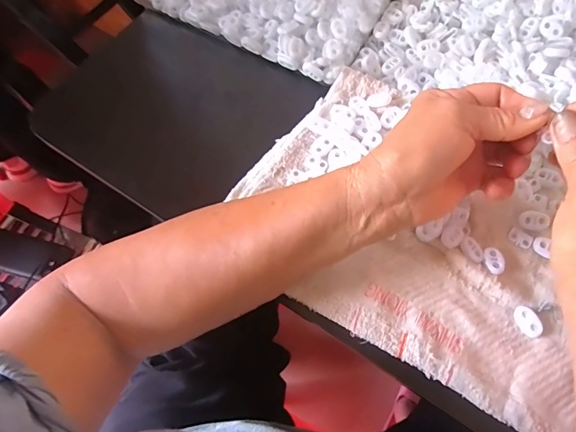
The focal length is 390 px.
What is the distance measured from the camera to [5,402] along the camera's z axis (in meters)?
0.208

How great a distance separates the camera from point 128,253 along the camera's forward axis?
276mm

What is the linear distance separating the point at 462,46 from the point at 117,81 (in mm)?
360

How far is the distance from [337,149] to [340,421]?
76.4 centimetres

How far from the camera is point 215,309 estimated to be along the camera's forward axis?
27.1 centimetres

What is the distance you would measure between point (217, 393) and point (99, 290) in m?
0.227

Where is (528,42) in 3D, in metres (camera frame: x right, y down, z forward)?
(0.228, -0.165, 0.349)

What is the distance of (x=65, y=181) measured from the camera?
1229 millimetres

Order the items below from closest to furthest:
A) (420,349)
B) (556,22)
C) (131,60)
(420,349), (556,22), (131,60)

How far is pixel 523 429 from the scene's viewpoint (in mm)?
256

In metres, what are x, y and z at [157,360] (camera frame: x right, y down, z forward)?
(-0.137, 0.153, 0.439)

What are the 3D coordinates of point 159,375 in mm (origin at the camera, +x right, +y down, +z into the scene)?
(-134, 169, 438)

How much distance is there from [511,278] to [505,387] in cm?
8.0

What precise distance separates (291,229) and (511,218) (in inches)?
7.45

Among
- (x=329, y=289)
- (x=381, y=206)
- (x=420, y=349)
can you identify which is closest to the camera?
(x=381, y=206)

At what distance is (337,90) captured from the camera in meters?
0.358

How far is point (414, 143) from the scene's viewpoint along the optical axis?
22.9cm

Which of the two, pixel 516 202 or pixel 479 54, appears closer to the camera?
pixel 516 202

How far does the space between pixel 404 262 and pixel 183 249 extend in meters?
0.166

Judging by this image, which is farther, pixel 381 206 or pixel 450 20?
pixel 450 20

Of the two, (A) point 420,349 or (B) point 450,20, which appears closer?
(A) point 420,349

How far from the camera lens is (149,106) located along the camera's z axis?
0.481 m

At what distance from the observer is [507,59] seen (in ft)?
1.123
